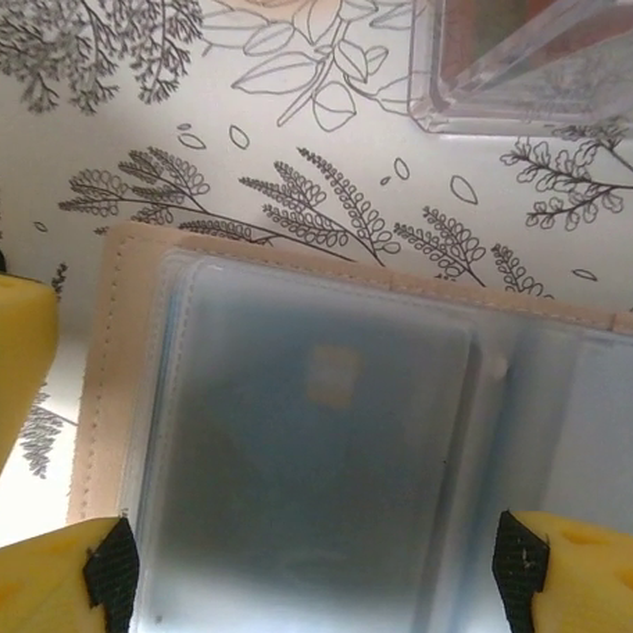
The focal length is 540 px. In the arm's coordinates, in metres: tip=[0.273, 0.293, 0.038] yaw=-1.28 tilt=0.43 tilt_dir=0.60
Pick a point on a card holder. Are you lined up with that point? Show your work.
Card holder: at (321, 458)
Where the gripper would land: (325, 514)
Gap right in the image ≈ 0.000 m
Gap up in the image ≈ 0.010 m
Image right, in the arm's axes = (cos(yaw), sin(yaw)) = (cos(-1.28), sin(-1.28)) = (0.287, -0.958)
Image up, in the arm's axes = (-sin(yaw), cos(yaw)) = (0.958, 0.287)
Move = gap right * image right + gap up * image up = 0.000 * (0.287, -0.958) + 0.010 * (0.958, 0.287) = (0.010, 0.003) m
Goal = tip + move = (0.273, 0.293) + (0.010, 0.003) = (0.283, 0.296) m
Distance to move = sqrt(0.010^2 + 0.003^2) = 0.010 m
Lined up (within 0.02 m)? 0.010 < 0.02, so yes
